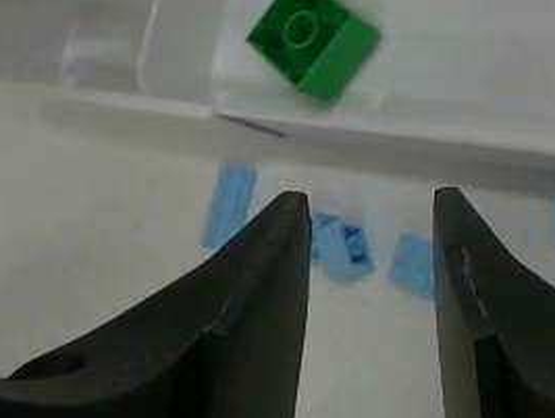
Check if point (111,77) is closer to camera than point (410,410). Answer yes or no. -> no
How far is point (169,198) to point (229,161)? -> approx. 3.2 cm
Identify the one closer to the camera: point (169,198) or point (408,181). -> point (408,181)
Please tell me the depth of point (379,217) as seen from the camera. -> approx. 27.6 cm
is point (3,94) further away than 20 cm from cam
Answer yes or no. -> yes
